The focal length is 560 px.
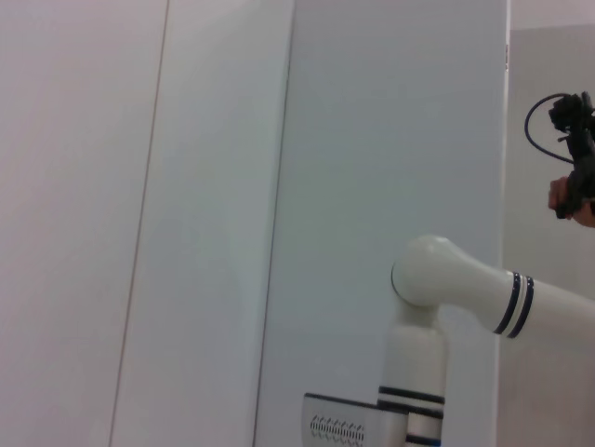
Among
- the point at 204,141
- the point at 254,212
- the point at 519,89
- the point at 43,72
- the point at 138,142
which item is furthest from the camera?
the point at 519,89

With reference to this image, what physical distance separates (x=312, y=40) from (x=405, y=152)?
296mm

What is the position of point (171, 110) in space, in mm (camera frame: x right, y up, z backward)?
(-157, 152, -747)

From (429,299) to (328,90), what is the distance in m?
0.561

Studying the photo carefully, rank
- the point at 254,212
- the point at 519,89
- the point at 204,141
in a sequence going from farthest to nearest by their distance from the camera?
the point at 519,89
the point at 254,212
the point at 204,141

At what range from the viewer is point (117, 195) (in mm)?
649

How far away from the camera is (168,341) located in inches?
29.02

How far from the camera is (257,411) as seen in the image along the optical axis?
969mm

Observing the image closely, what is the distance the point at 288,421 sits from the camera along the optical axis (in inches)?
37.43

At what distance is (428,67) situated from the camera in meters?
0.999

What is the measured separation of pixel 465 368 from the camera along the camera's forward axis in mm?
884

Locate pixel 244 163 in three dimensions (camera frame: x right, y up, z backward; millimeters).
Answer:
(-77, 103, -933)

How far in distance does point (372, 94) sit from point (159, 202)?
0.481m

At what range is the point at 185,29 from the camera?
77.8 cm

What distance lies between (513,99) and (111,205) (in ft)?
5.917

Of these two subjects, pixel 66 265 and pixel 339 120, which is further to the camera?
pixel 339 120

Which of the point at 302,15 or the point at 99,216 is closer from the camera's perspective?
the point at 99,216

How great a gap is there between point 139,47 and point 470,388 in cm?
68.0

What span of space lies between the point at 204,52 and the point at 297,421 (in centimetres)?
60.2

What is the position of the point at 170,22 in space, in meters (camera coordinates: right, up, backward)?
(-0.158, 0.266, -0.748)

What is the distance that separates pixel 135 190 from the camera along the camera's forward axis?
0.677 meters

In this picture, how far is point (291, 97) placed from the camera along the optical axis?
3.528 feet

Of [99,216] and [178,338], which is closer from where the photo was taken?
[99,216]
